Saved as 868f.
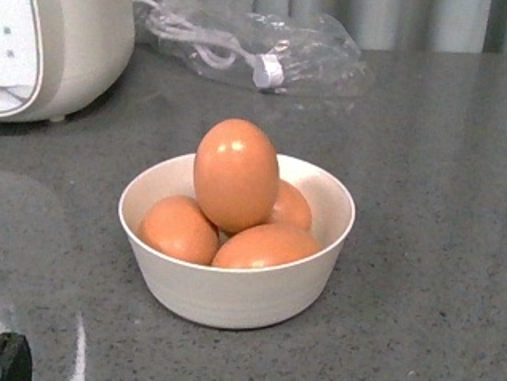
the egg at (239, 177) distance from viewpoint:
12 inches.
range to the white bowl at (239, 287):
11 inches.
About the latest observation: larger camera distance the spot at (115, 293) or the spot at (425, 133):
The spot at (425, 133).
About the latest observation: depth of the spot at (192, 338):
12 inches.
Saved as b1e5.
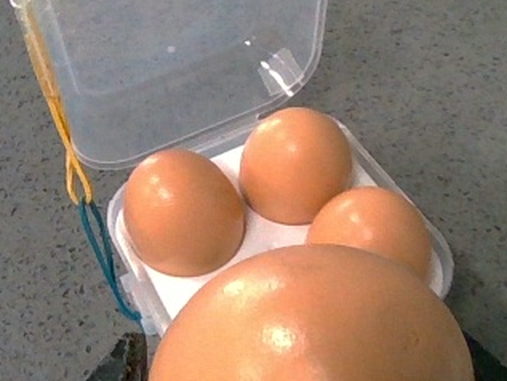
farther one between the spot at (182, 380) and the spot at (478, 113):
The spot at (478, 113).
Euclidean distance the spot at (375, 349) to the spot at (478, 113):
10 inches.
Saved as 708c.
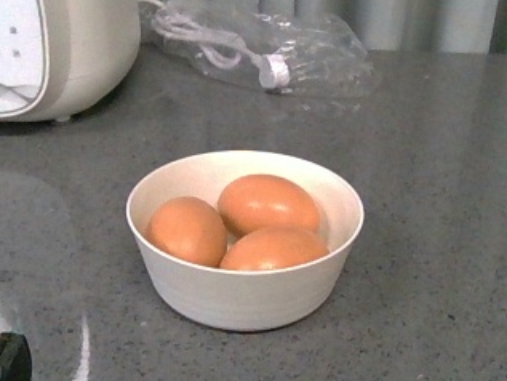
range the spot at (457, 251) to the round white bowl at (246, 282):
6 inches.
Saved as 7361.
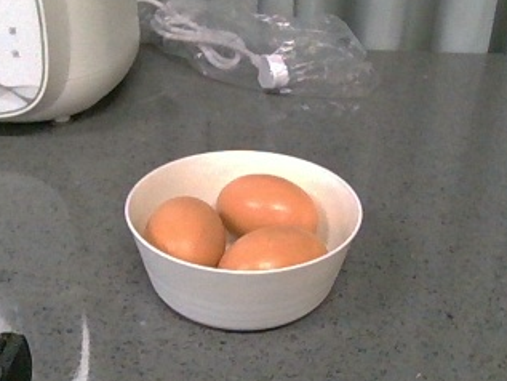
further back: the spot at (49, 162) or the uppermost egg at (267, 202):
The spot at (49, 162).
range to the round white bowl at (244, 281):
11 inches.
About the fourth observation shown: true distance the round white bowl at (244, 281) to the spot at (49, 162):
9 inches.
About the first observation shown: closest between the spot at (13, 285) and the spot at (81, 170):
The spot at (13, 285).
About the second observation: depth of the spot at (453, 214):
11 inches.
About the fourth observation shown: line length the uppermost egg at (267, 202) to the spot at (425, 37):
19 inches.
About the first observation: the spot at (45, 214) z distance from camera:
16 inches.
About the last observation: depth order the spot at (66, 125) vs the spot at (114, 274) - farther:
The spot at (66, 125).
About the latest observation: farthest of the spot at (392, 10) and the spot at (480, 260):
The spot at (392, 10).
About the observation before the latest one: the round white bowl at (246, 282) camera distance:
11 inches.
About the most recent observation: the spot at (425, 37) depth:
29 inches.
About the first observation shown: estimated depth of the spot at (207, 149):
12 inches.
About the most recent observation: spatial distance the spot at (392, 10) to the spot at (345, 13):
2 inches.
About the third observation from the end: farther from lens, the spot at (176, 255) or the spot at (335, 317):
The spot at (176, 255).
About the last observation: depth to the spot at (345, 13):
29 inches.
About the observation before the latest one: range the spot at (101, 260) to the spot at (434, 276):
7 inches.
